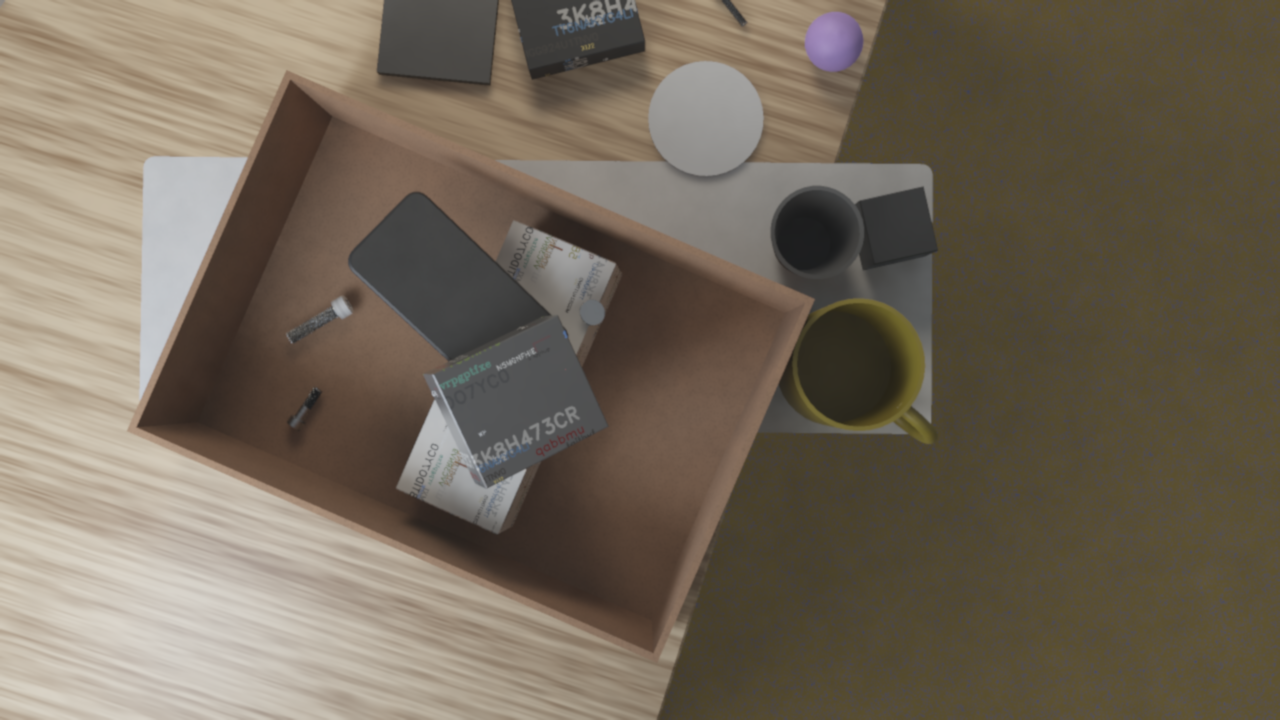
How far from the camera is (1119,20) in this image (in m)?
1.655

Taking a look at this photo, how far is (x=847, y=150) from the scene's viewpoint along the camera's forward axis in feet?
5.420

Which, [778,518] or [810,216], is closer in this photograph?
[810,216]

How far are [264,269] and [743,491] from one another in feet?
2.738

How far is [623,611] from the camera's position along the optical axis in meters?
0.941

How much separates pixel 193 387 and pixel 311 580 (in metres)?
0.168

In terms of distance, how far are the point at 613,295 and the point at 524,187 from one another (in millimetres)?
121

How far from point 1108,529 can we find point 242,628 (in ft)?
3.709

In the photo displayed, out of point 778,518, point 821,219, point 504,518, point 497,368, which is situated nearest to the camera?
point 497,368

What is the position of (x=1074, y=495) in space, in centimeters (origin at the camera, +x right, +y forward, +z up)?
(55.8, 164.4, -17.4)

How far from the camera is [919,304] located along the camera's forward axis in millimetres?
962

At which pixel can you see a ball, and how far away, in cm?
[834,41], 92.4 cm

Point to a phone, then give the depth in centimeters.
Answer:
(441, 279), 86.3 centimeters

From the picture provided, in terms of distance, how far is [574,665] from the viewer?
3.140 feet

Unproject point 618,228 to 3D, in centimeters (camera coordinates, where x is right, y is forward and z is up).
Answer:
(-1.5, 88.1, 9.1)

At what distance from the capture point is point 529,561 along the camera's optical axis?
955 millimetres

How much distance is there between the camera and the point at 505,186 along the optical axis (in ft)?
3.040

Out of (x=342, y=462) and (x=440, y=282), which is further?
(x=342, y=462)

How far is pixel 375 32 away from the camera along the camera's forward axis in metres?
0.966
